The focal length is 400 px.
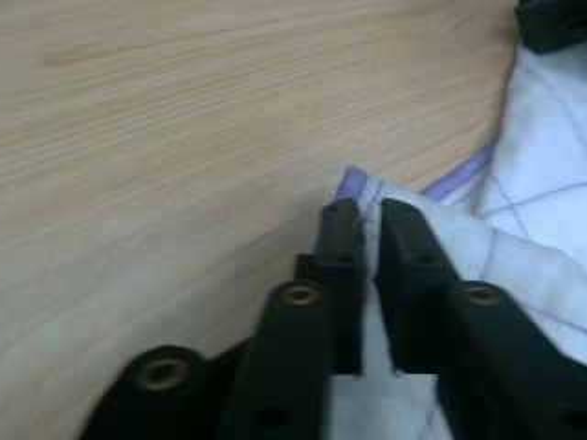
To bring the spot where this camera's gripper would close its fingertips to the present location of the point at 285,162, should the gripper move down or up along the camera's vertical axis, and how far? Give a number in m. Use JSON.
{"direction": "up", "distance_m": 0.029}

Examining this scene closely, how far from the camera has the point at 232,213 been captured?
138 mm

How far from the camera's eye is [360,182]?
5.13 inches

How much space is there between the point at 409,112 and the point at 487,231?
0.229ft

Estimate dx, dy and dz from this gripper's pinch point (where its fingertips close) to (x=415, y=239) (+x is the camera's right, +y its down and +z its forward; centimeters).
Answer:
(0.6, -0.3, -2.8)

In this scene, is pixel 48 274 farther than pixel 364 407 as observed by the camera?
Yes

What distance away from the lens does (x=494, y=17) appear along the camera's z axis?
7.67 inches

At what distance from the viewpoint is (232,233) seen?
135mm

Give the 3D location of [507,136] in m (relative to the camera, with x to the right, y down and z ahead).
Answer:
(0.085, -0.033, 0.151)

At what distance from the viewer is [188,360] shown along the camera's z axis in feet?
0.206

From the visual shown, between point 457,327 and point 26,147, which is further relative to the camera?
point 26,147

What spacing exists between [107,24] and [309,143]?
97mm

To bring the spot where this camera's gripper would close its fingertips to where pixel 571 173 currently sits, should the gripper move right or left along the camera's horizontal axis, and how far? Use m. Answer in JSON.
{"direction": "right", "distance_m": 0.086}

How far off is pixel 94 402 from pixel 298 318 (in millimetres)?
78

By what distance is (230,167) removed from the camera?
145mm

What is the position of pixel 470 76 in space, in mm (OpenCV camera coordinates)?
(81, -66, 175)

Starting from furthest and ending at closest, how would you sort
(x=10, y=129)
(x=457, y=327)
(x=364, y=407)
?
1. (x=10, y=129)
2. (x=364, y=407)
3. (x=457, y=327)

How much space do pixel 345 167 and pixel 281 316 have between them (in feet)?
0.303

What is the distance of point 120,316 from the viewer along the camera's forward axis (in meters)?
0.121

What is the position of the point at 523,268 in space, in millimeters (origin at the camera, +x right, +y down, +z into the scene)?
(64, 13, 104)

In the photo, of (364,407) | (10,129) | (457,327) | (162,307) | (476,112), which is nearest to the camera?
(457,327)

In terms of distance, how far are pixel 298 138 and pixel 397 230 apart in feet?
0.248

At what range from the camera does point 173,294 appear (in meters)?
0.125

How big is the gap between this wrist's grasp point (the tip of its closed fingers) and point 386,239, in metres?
0.019

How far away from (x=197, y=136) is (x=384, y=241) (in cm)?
8.7

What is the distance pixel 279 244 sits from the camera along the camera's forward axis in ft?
0.440

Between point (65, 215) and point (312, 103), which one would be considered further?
point (312, 103)
